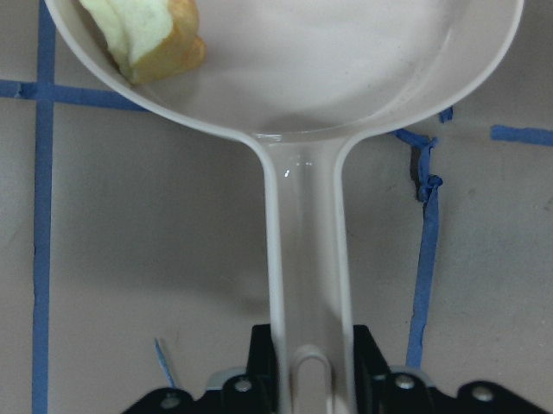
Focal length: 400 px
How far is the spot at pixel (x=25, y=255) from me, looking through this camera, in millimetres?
about 244 millimetres
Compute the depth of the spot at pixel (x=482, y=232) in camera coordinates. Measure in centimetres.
about 25.3 centimetres
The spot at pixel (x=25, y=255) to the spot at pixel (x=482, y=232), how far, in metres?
about 0.284 metres
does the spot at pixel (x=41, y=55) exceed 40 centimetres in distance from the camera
no
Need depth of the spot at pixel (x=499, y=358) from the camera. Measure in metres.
about 0.262 metres
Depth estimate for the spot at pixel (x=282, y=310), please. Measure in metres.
about 0.154 metres
